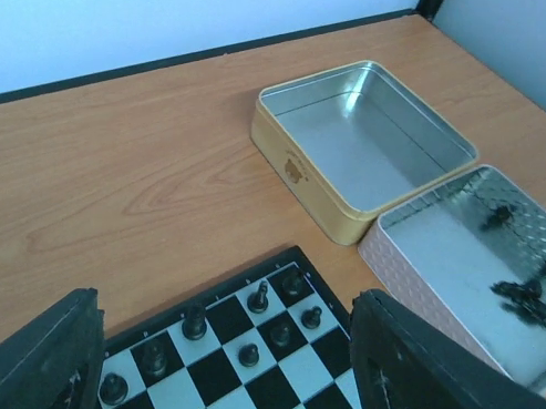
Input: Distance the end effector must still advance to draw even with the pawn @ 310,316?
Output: 0.191 m
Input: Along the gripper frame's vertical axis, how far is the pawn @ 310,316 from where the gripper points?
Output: Down 0.188 m
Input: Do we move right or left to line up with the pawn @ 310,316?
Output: Right
